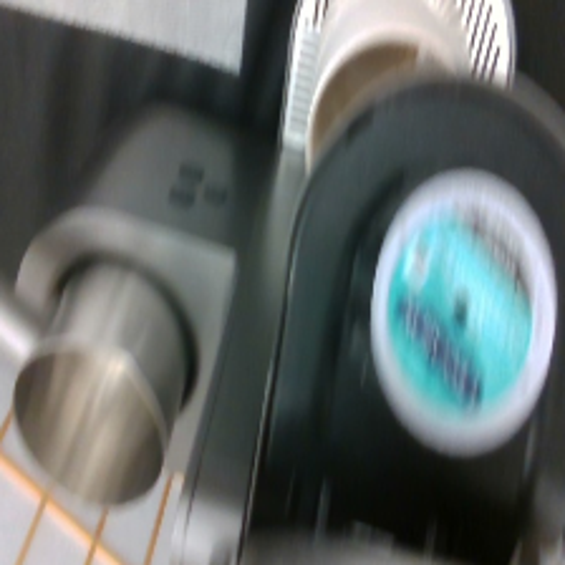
Comparing pixel (361,155) and pixel (245,235), the smaller distance from the camera belongs to pixel (361,155).
Seen from the camera, pixel (215,291) lies at a depth of 37.2 cm.
Between pixel (440,127) and pixel (59,450), the distance is 26.8 cm.
Pixel (361,155) and pixel (245,235) are 19.3 cm apart.
From the look of it, pixel (321,334) is 19.3 cm from the camera.
From the look of it, pixel (440,127) is 18.6 cm from the camera.
The distance between the lens and pixel (379,372) is 18.1 cm.
The range from the camera to pixel (59,450) is 36.1 cm.
